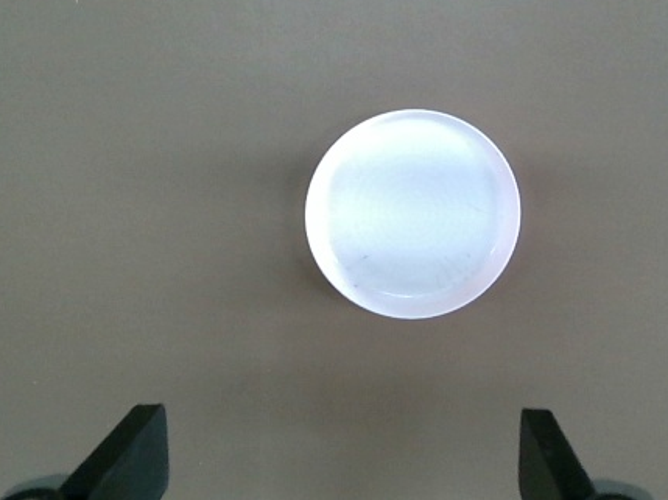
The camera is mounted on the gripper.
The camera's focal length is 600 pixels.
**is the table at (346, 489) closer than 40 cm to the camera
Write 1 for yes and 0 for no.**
0

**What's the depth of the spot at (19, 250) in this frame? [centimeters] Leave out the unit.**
56.3

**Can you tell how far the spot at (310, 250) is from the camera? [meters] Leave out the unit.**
0.546

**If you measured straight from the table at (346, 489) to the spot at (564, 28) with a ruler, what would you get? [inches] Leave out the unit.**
18.9

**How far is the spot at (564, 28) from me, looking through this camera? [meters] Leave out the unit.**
0.475

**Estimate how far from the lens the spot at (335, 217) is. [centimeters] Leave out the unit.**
53.0

